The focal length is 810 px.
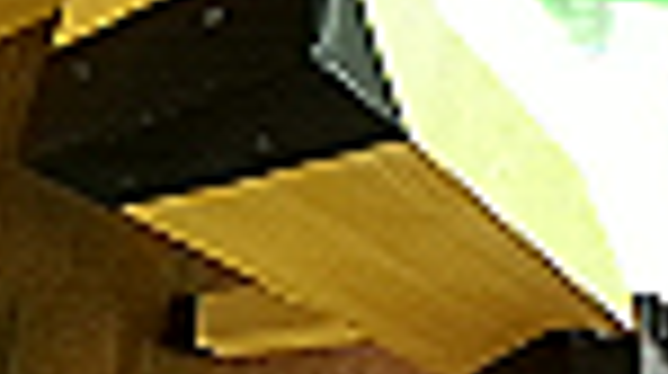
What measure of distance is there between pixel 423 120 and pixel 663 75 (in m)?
0.474

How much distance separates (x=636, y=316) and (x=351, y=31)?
255 mm

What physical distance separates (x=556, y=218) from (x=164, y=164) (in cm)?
17.3

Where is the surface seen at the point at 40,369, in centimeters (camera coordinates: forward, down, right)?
(104.0, 24.2, -38.8)

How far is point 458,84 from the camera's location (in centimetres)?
30.1

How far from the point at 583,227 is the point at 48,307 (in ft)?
2.819

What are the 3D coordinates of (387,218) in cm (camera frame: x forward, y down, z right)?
(32.0, 1.2, 2.0)

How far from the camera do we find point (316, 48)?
22.4cm

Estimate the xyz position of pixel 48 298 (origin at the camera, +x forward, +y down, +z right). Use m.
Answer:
(1.072, 0.152, -0.388)

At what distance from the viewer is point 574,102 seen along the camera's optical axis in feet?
1.531

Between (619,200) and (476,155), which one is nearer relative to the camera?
(476,155)

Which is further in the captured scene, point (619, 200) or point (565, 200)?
point (619, 200)

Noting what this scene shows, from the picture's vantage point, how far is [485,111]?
31.8 centimetres

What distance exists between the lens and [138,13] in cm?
28.9

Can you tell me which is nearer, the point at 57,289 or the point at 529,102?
the point at 529,102

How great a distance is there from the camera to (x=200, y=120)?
0.255 m

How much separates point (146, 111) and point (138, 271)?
99.4 cm

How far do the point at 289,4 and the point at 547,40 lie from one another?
0.815 ft

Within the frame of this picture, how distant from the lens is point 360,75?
237 millimetres

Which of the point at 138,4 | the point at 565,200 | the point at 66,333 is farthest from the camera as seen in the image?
the point at 66,333

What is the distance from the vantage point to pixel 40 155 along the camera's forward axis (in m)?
0.290

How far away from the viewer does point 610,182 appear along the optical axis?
1.623ft

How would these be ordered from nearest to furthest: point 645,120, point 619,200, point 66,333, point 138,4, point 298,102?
point 298,102
point 138,4
point 619,200
point 645,120
point 66,333
